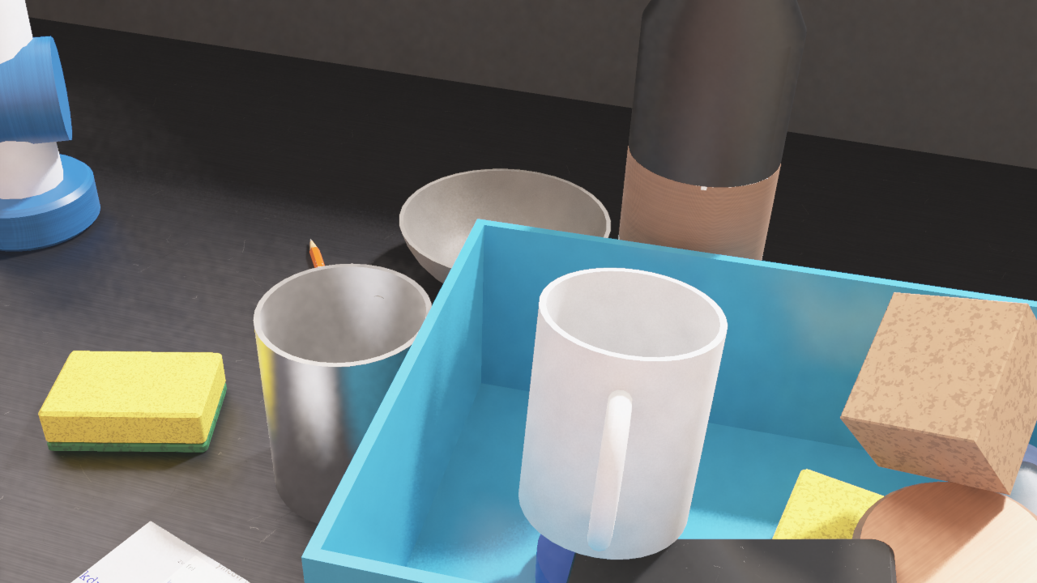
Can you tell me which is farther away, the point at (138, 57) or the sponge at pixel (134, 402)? point at (138, 57)
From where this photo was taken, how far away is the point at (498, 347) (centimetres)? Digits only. 64.4
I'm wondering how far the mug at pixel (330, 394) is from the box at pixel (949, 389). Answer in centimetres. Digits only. 28.5
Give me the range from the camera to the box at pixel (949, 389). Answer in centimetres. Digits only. 45.1
